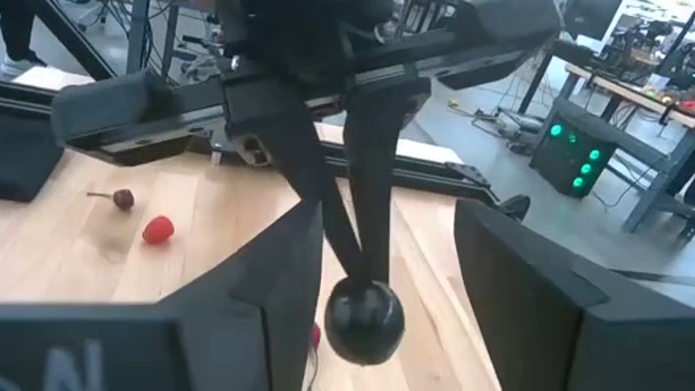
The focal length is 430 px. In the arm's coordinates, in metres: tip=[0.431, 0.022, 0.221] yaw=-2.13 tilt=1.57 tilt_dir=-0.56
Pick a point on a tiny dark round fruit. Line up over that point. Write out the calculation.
Tiny dark round fruit: pixel (365, 319)
Spot straight below the gripper: (337, 344)
Offset right in the picture: about 0.007 m
Offset up in the picture: about 0.004 m
Picture right, in the arm's axes = (cos(yaw), sin(yaw)) = (cos(-2.13), sin(-2.13)) = (-0.531, -0.848)
Picture up, in the arm's axes = (-sin(yaw), cos(yaw)) = (0.848, -0.531)
Move = offset right * picture right + offset up * picture up = 0.007 * (-0.531, -0.848) + 0.004 * (0.848, -0.531) = (0.000, -0.008) m
Goal = tip + move = (0.431, 0.022) + (0.000, -0.008) = (0.431, 0.014) m
Distance to move = sqrt(0.000^2 + (-0.008)^2) = 0.008 m
Already lined up (within 0.02 m)? 0.008 < 0.02, so yes
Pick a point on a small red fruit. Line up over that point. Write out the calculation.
Small red fruit: pixel (157, 233)
Spot straight below the gripper: (337, 344)
Offset right in the picture: about -0.132 m
Offset up in the picture: about 0.250 m
Picture right, in the arm's axes = (cos(yaw), sin(yaw)) = (cos(-2.13), sin(-2.13)) = (-0.531, -0.848)
Picture up, in the arm's axes = (-sin(yaw), cos(yaw)) = (0.848, -0.531)
Move = offset right * picture right + offset up * picture up = -0.132 * (-0.531, -0.848) + 0.250 * (0.848, -0.531) = (0.282, -0.021) m
Goal = tip + move = (0.431, 0.022) + (0.282, -0.021) = (0.713, 0.001) m
Distance to move = sqrt(0.282^2 + (-0.021)^2) = 0.283 m
Already lined up (within 0.02 m)? 0.283 >= 0.02, so no
